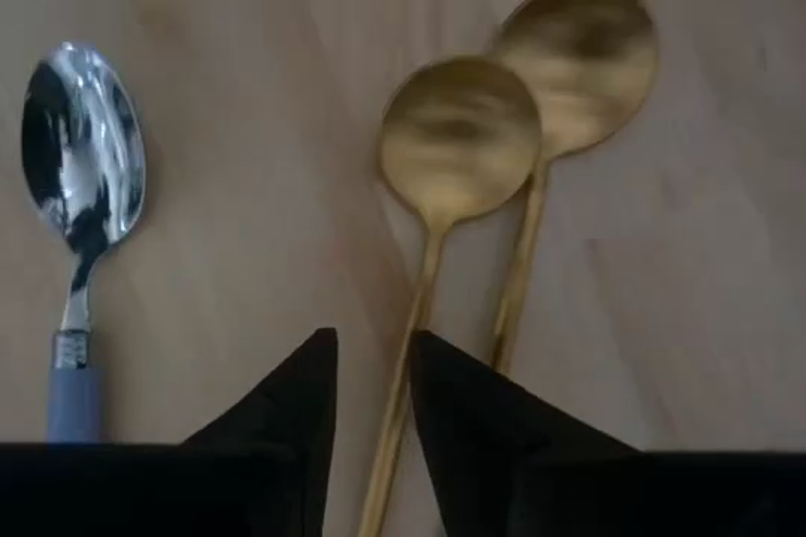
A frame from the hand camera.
To slide the silver spoon at (84, 151) away from the gold spoon at (461, 120), which way should I push it, right or left, from the camera's view?
=> left
Which way do you tap the lavender handle, right or left in this view, to close the gap between it and the gold spoon at (461, 120)?
=> right
